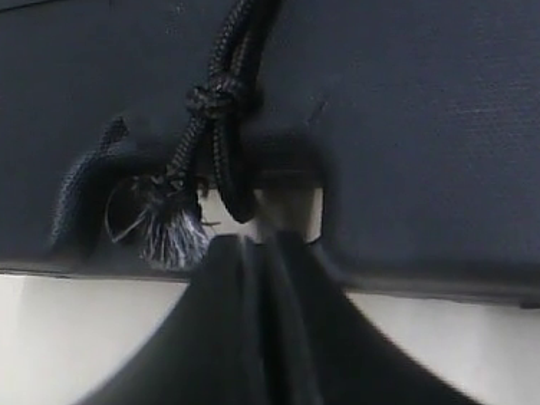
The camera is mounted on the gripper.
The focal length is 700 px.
Q1. As seen in the photo, which lies farther from the camera: the spot at (33, 46) or the knot @ (217, 96)? Return JSON.
A1. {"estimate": "spot at (33, 46)"}

Q2. Check whether the distance from the camera to the spot at (3, 249) is below 400 mm. Return JSON.
A2. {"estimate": true}

Q3. Distance of the spot at (378, 320) from the lens? [millimeters] Return JSON.
A3. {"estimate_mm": 254}

Q4. Given the spot at (503, 76) and the spot at (84, 163), return the one farther from the camera. Return JSON.
A4. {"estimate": "spot at (84, 163)"}

Q5. Please report the distance between the lens and the spot at (391, 229). [millimeters] Return JSON.
A5. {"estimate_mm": 202}

Q6. From the spot at (84, 163), how far is the knot @ (217, 96)? [millimeters] Return JSON.
A6. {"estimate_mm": 70}

Q7. Taking depth into account, what's the distance between the spot at (503, 76) and the spot at (3, 249)? [millimeters] Return JSON.
A7. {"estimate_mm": 193}

Q8. Report the depth value at the spot at (201, 124). [millimeters] Return JSON.
A8. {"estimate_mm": 226}

